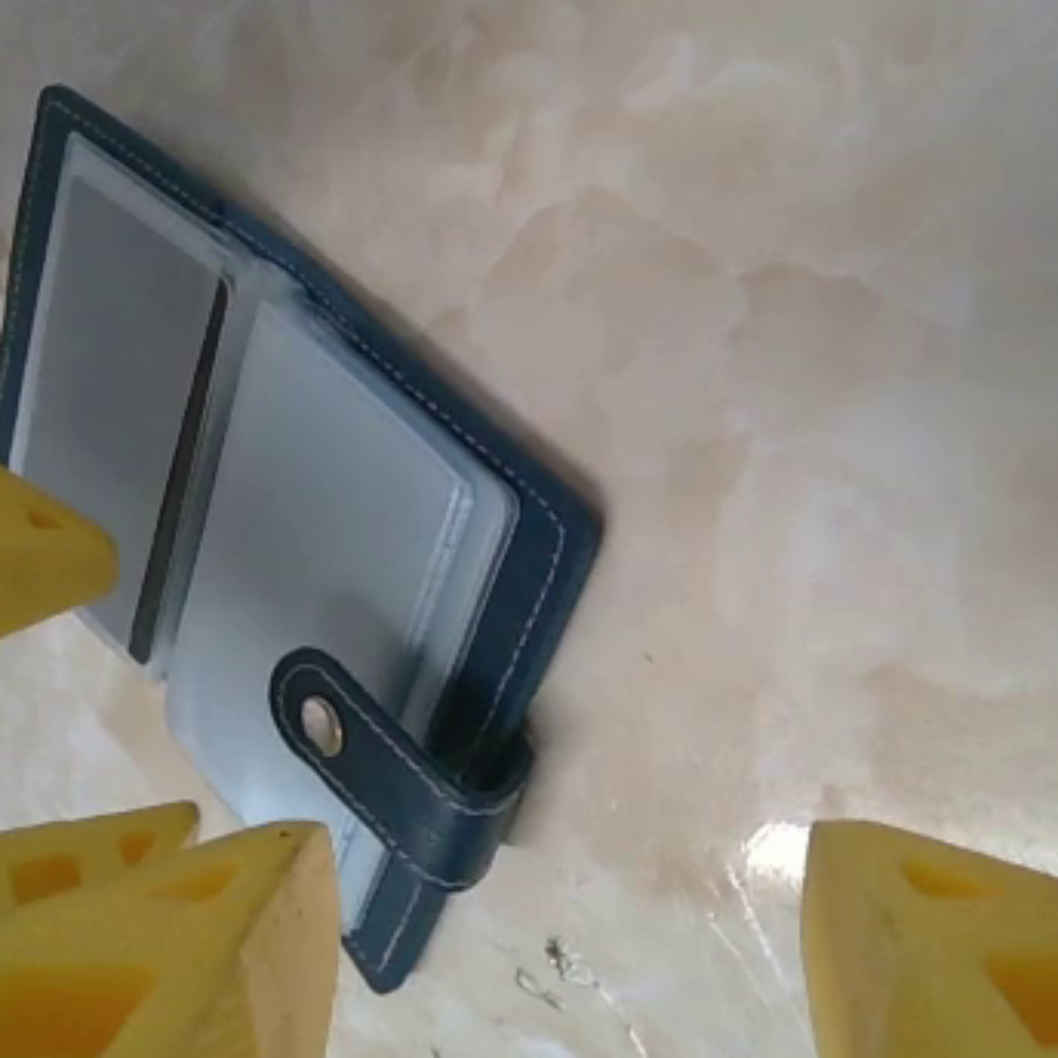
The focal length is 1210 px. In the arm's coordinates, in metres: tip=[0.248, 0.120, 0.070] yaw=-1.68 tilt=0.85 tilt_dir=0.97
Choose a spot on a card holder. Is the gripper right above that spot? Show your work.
Card holder: pixel (355, 570)
Spot straight below the gripper: (949, 698)
Error right in the picture ≈ -0.096 m
Error up in the picture ≈ 0.003 m
Picture right, in the arm's axes = (cos(yaw), sin(yaw)) = (cos(-1.68), sin(-1.68)) = (-0.109, -0.994)
Picture up, in the arm's axes = (-sin(yaw), cos(yaw)) = (0.994, -0.109)
Move = error right * picture right + error up * picture up = -0.096 * (-0.109, -0.994) + 0.003 * (0.994, -0.109) = (0.013, 0.095) m
Target = tip + move = (0.248, 0.120) + (0.013, 0.095) = (0.261, 0.215) m
Distance to move = sqrt(0.013^2 + 0.095^2) = 0.096 m
Lined up (within 0.02 m)? 0.096 >= 0.02, so no
